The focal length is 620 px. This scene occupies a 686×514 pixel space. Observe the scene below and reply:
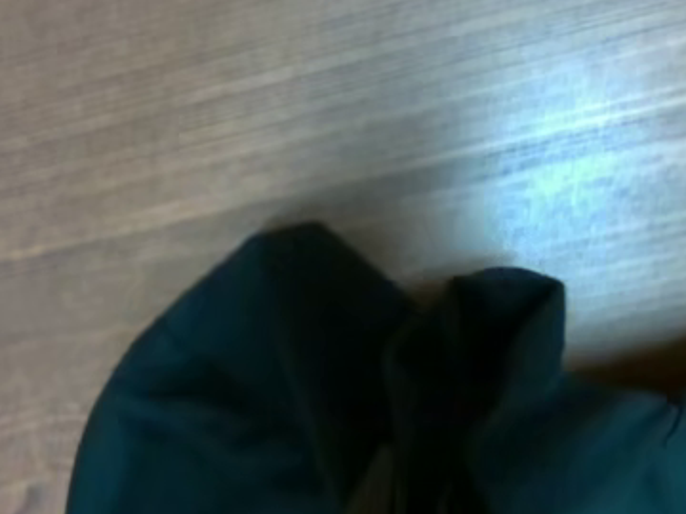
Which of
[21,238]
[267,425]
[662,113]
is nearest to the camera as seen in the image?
[662,113]

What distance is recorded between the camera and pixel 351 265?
0.23 metres

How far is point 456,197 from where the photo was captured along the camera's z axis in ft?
0.74

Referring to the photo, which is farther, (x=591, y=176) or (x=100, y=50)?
(x=100, y=50)

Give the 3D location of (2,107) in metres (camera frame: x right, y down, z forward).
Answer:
(-0.128, -0.057, 0.254)

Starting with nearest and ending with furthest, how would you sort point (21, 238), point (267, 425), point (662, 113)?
point (662, 113)
point (267, 425)
point (21, 238)

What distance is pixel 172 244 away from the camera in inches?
9.68

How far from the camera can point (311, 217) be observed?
0.23 metres

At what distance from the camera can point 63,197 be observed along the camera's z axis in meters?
0.25

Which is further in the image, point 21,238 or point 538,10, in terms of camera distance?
point 21,238

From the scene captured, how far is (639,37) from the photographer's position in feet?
0.69

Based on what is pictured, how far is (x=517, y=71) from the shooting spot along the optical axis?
0.22m

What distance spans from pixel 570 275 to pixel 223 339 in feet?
0.43

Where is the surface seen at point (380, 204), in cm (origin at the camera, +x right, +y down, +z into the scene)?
(1.4, -2.0, 23.1)

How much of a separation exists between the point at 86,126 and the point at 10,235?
52mm

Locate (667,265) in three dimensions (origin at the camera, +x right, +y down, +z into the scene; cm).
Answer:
(11.9, 0.3, 21.3)

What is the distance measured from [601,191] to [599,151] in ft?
0.05

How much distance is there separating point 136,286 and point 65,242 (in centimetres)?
3.2

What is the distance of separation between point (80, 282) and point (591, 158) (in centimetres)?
19.9

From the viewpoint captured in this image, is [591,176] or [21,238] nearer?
[591,176]

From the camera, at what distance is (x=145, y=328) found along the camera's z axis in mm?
250

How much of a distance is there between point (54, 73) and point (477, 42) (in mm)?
160

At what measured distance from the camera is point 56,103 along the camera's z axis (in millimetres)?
250
